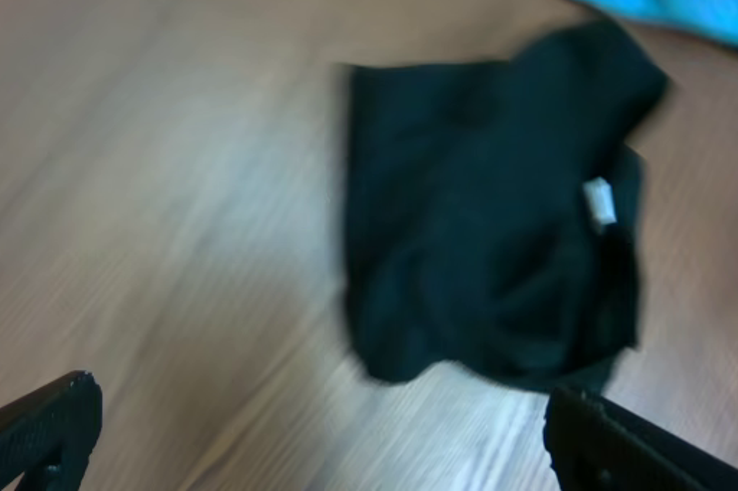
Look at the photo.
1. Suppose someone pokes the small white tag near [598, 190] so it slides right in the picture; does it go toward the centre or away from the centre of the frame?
Away from the centre
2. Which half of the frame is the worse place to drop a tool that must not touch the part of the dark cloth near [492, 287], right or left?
Right
